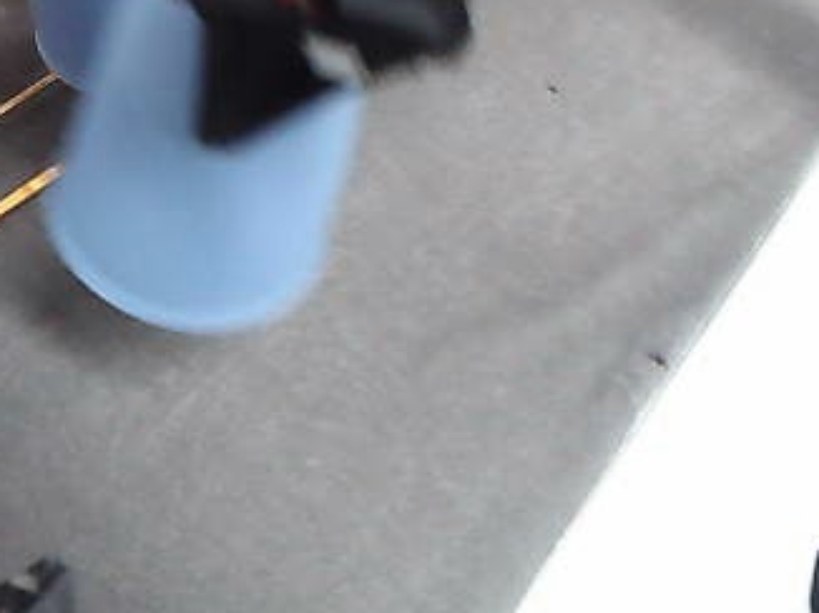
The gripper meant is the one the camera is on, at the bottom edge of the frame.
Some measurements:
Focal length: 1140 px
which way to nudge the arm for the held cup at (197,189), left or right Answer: Left
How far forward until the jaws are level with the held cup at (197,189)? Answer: About 0.197 metres
